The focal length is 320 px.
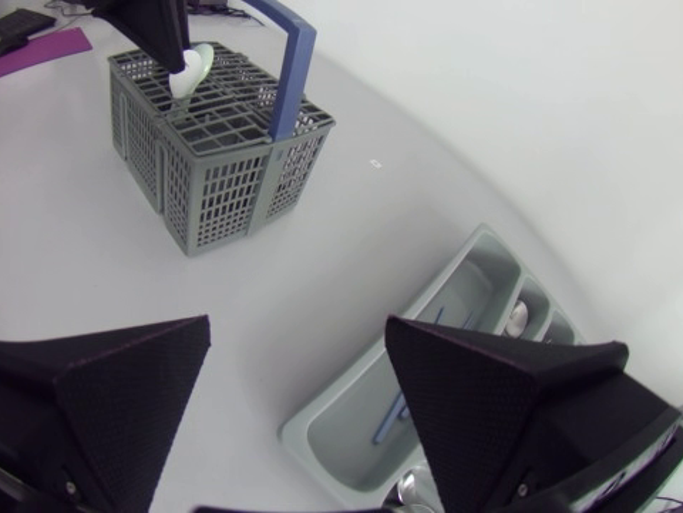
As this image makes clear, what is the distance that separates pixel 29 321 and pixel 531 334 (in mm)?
526

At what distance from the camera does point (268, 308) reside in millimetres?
278

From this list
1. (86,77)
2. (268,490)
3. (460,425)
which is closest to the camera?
(460,425)

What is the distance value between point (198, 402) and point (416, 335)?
19.0 cm

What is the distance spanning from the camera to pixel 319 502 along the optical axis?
194mm

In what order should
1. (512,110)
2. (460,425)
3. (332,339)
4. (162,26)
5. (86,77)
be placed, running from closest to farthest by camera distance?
1. (460,425)
2. (162,26)
3. (332,339)
4. (86,77)
5. (512,110)

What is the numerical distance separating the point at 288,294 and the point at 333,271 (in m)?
0.059

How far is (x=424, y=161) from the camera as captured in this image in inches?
22.69

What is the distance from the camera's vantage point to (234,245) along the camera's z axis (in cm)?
30.2

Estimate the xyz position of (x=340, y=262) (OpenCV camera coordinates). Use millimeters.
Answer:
(-1, 7, 344)

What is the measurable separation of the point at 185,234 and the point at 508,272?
1.261 ft

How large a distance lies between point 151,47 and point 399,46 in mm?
657

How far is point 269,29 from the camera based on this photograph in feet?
2.670

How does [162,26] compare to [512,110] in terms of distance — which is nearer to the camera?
[162,26]

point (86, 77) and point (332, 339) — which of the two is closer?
point (332, 339)

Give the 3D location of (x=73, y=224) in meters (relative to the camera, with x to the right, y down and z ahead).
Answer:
(-0.259, -0.028, 0.235)

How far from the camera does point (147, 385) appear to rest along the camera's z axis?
0.061 metres

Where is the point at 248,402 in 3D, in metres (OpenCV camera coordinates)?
(-0.068, 0.113, 0.223)

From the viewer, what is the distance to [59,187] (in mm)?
247

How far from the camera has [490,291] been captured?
41.1cm

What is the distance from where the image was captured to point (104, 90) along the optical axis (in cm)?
36.6

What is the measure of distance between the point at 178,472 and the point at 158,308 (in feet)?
0.440

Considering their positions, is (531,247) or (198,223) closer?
(198,223)
